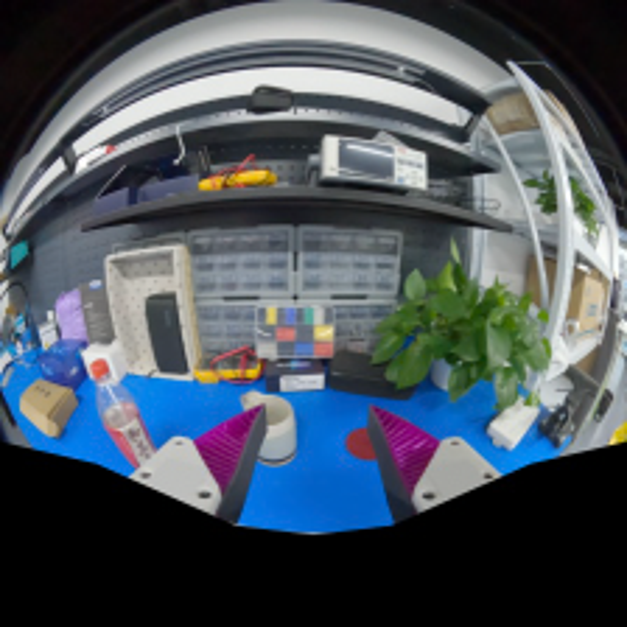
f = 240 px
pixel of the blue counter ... (337, 482)
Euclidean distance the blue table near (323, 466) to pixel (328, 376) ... 23.4 cm
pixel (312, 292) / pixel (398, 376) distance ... 30.7 cm
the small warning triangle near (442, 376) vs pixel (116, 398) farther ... no small warning triangle visible
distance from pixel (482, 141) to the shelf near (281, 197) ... 64.4 cm
